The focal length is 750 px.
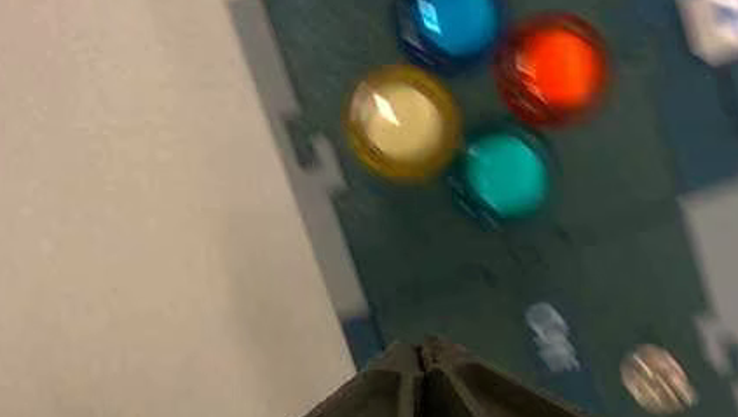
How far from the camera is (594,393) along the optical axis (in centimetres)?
22.7

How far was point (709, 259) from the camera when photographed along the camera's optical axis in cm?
22.4

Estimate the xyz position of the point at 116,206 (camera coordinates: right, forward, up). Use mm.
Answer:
(-104, 308, 1)

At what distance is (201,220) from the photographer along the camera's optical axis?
1.011ft

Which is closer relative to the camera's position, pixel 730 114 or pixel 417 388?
pixel 417 388

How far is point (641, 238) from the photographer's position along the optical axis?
22.3cm

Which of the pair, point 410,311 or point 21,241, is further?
point 21,241

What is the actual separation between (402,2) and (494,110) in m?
0.04

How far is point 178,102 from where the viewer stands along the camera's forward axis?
30.4 cm

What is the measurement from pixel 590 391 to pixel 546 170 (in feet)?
0.23

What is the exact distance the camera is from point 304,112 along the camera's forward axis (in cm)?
21.9

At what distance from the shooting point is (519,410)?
10.0 centimetres

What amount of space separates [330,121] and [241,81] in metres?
0.10

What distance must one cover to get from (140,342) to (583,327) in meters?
0.18

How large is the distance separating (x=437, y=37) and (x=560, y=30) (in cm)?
3.5

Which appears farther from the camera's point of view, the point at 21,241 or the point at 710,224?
the point at 21,241

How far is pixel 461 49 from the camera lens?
210 millimetres

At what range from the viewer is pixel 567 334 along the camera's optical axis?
22.6 centimetres

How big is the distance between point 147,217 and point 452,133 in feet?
0.49

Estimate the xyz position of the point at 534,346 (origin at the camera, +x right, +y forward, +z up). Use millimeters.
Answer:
(51, 226, -42)

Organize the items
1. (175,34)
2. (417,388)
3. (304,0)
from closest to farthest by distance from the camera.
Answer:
(417,388)
(304,0)
(175,34)

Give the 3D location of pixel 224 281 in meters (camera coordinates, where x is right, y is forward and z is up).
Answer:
(-0.060, 0.311, -0.031)

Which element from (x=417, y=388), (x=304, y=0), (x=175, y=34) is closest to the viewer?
(x=417, y=388)
